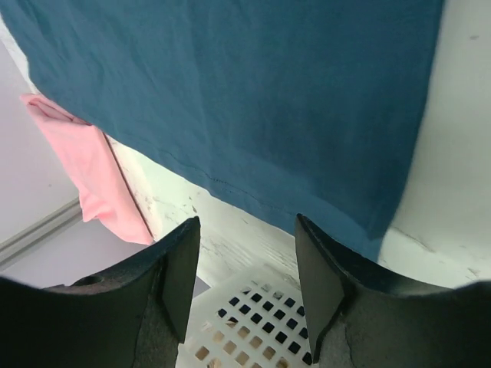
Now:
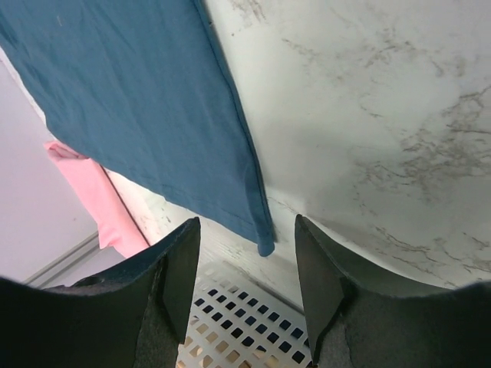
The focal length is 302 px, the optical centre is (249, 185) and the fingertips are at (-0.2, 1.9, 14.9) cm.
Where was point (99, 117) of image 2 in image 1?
[129, 85]
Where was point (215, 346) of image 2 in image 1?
out of view
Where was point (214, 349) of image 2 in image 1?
out of view
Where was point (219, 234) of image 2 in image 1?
[274, 240]
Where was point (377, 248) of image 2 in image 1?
out of view
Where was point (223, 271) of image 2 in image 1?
[264, 274]
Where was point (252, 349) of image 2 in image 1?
out of view
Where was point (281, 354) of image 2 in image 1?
out of view
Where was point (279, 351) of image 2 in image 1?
out of view
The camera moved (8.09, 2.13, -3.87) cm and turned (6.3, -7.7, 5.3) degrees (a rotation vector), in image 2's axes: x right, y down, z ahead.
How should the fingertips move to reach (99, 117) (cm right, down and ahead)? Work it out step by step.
Match in image 1: (129, 85)
Lens distortion: small
Corrected for the turn = (129, 85) rotated by (-6.3, 7.7, -5.3) degrees = (170, 133)
Disparity in x = 170 - 99 = 71 px
Pixels from centre = 170 - 249 = -79 px
Depth = (focal length · move right - pixels from centre · move ahead) / disparity = (302 · 8.09 - (-79) · (-3.87)) / 71 = (2443.18 - 305.73) / 71 = 2137.45 / 71 = 30.1 cm
Right of the camera ≈ -15.2 cm
Down from the camera ≈ -6.8 cm
Offset = (right, down, depth) - fingertips = (-15.2, -6.8, 30.1) - (-0.2, 1.9, 14.9) = (-15.0, -8.7, 15.2) cm
If I closed now, would that point be between the fingertips? no
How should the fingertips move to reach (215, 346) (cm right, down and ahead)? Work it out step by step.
Match in image 1: out of view, so can't triangulate
Depth ≈ 19.9 cm
Right of the camera = (x - centre x) · depth / focal length = (215 - 249) · 19.9 / 302 = -2.2 cm
Down from the camera = (y - centre y) · depth / focal length = (346 - 185) · 19.9 / 302 = 10.6 cm
Offset = (right, down, depth) - fingertips = (-2.2, 10.6, 19.9) - (-0.2, 1.9, 14.9) = (-2.0, 8.7, 5.0) cm
If I closed now, would that point be between the fingertips? no
